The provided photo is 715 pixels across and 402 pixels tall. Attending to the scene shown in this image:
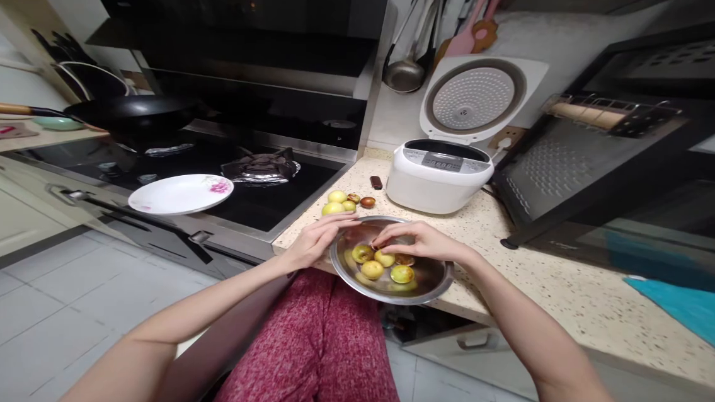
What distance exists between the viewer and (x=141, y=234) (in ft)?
3.413

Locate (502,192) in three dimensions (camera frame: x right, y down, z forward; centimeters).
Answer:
(43.4, -3.2, 61.7)

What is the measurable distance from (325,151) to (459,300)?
0.797 metres

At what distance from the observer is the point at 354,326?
0.444m

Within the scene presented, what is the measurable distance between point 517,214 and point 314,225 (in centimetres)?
48.6

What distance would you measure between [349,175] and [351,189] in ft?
0.312

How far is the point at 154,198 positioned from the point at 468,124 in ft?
2.683

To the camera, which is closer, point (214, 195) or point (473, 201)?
point (214, 195)

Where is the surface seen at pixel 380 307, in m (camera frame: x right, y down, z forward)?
(0.087, 0.557, 0.790)

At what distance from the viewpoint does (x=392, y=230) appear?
325 millimetres

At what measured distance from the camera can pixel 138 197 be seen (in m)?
0.402

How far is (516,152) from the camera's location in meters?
0.628

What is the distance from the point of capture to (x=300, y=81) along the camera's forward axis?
26.34 inches

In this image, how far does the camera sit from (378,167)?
73.3 cm

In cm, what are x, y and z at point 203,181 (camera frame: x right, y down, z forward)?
(-40.4, -6.9, 49.8)

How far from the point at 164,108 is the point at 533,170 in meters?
1.121

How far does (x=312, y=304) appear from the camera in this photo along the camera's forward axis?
46.4cm

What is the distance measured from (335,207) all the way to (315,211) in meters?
0.063

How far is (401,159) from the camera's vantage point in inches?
17.27
